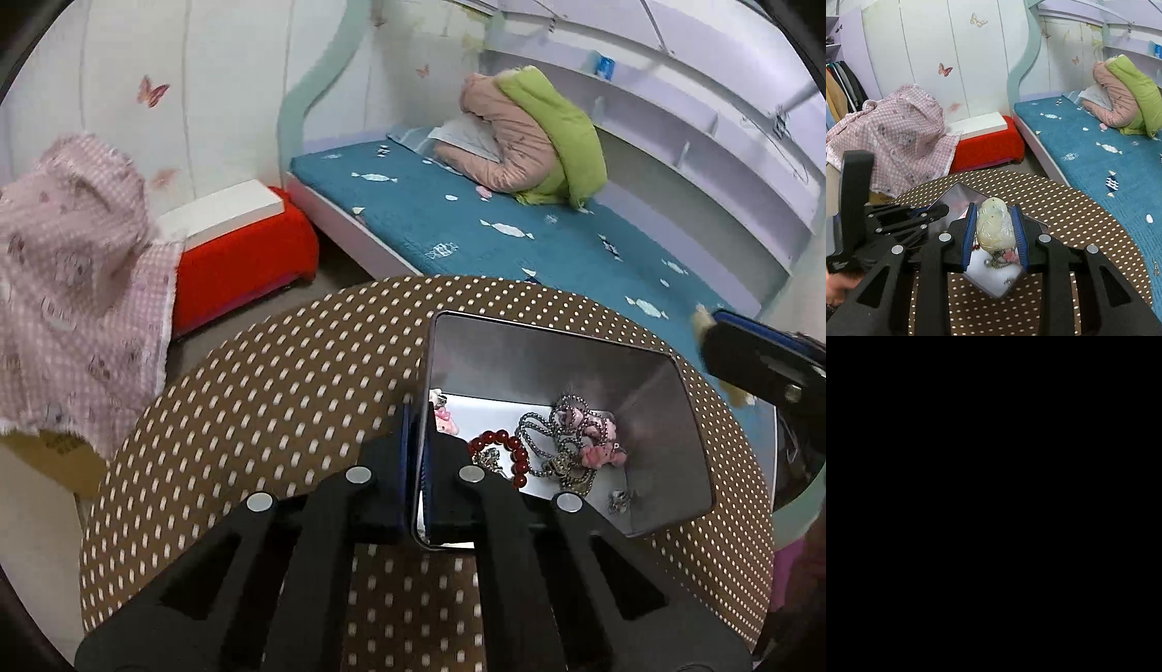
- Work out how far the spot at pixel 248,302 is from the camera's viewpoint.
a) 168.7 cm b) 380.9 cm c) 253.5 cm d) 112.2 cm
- d
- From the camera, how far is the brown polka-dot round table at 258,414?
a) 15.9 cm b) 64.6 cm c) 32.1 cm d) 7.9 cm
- a
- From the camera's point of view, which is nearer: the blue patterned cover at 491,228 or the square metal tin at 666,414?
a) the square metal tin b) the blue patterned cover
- a
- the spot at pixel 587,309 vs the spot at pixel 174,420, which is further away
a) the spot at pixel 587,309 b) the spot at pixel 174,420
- a
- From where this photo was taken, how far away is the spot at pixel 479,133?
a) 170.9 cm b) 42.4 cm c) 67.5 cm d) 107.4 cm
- d
